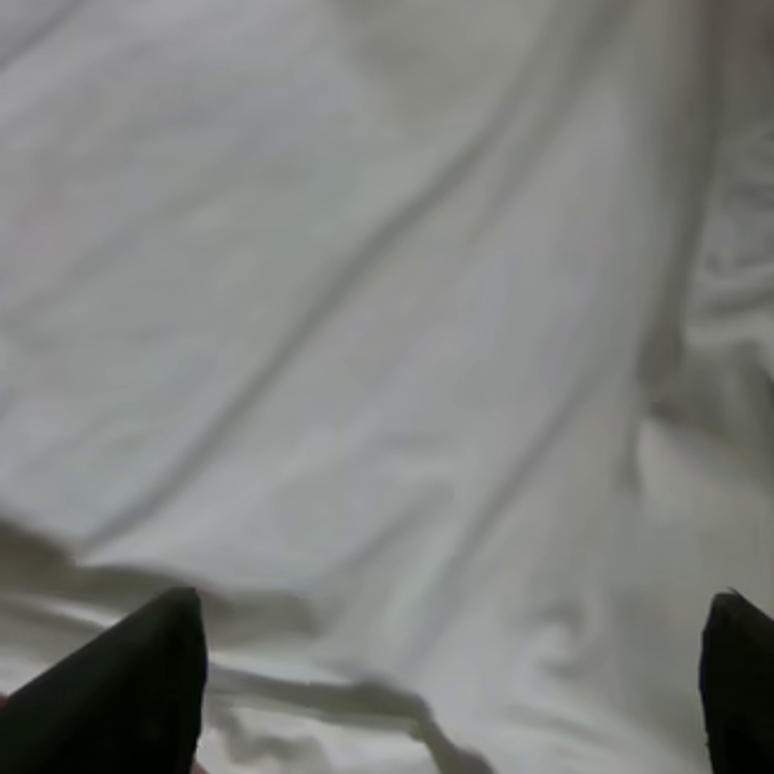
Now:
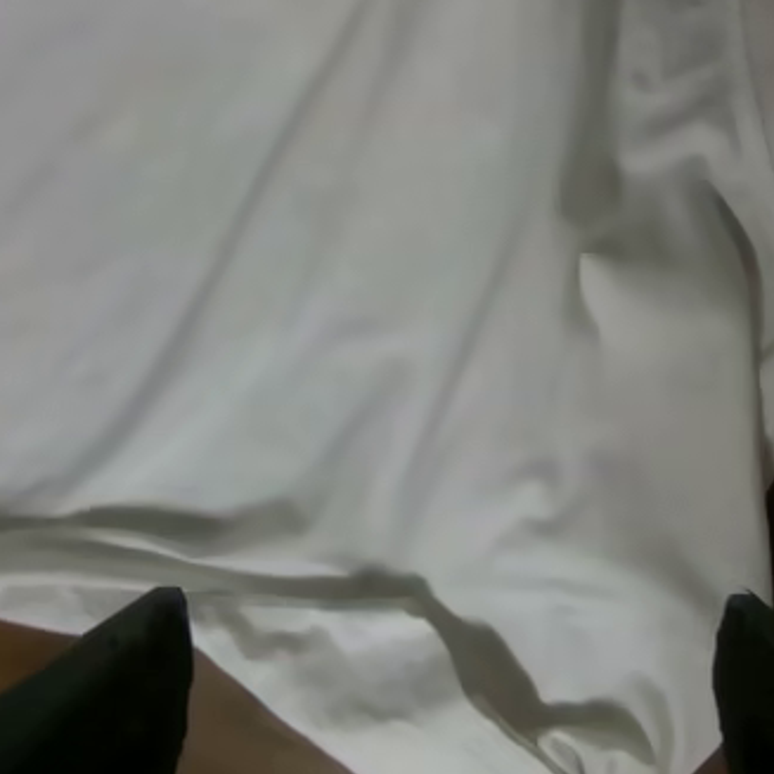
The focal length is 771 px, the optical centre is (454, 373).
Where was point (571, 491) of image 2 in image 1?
[592, 638]
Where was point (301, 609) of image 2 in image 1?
[299, 717]
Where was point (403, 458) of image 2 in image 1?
[429, 578]
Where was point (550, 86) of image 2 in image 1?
[629, 255]
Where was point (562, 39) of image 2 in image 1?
[647, 216]
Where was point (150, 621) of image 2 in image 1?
on the gripper
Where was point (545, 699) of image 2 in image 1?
out of view
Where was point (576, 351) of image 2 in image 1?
[616, 502]
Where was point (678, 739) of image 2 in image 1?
out of view
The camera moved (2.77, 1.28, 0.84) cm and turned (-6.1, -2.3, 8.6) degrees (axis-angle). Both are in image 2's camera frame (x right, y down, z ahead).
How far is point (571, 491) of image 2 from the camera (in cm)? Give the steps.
Match in image 1: (592, 638)
Lens distortion: small
With the camera's turn undone = (592, 638) rotated by (6.1, 2.3, -8.6) degrees = (651, 526)
Disparity in x = 651 - 571 = 80 px
Pixels from centre = 651 - 454 = 197 px
Depth = (focal length · move right - pixels from centre · move ahead) / disparity = (771 · 2.77 - 197 · 0.84) / 80 = (2135.67 - 165.48) / 80 = 1970.19 / 80 = 24.6 cm
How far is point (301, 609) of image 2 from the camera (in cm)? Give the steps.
Match in image 1: (299, 717)
Lens distortion: small
With the camera's turn undone = (299, 717) rotated by (6.1, 2.3, -8.6) degrees = (381, 637)
Disparity in x = 381 - 301 = 80 px
Pixels from centre = 381 - 454 = -73 px
Depth = (focal length · move right - pixels from centre · move ahead) / disparity = (771 · 2.77 - (-73) · 0.84) / 80 = (2135.67 - (-61.32)) / 80 = 2196.99 / 80 = 27.5 cm
